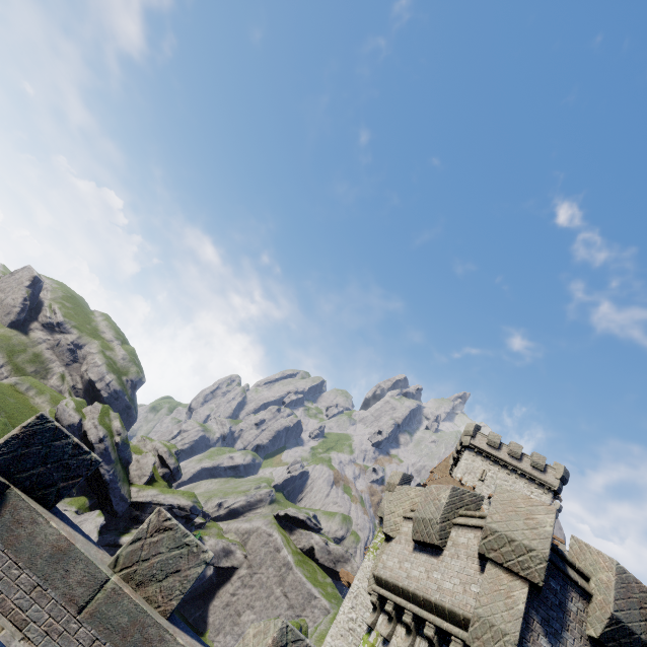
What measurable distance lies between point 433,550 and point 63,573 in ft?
30.6

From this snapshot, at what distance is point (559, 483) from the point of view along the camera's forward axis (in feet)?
123

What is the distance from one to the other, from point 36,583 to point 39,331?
277ft

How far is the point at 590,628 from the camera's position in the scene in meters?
7.49

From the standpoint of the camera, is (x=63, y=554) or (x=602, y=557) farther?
(x=602, y=557)

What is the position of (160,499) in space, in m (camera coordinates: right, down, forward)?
(-25.94, 28.15, 51.71)

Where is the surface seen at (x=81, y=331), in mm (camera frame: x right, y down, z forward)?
(-54663, 1847, 73390)

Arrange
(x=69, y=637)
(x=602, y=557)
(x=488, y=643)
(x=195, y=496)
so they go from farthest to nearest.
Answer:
(x=195, y=496) → (x=602, y=557) → (x=488, y=643) → (x=69, y=637)

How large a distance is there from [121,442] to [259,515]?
3370cm

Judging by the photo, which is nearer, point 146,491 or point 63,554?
point 63,554

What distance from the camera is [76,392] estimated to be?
6818 centimetres

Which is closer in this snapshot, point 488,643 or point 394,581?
point 488,643

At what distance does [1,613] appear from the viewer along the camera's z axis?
15.0ft

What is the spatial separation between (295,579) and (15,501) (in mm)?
62397

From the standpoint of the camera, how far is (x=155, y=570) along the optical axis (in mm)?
5521

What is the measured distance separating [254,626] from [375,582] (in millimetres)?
6262

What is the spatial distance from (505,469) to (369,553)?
23.7 metres

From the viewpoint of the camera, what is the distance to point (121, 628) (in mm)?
4880

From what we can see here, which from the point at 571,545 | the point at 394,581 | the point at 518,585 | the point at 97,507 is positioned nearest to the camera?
the point at 518,585

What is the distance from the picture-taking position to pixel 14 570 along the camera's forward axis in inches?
188

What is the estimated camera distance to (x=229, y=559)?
58.2m

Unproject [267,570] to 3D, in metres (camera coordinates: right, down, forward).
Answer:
(-9.78, 43.07, 56.40)

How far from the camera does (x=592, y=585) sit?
8.03 metres
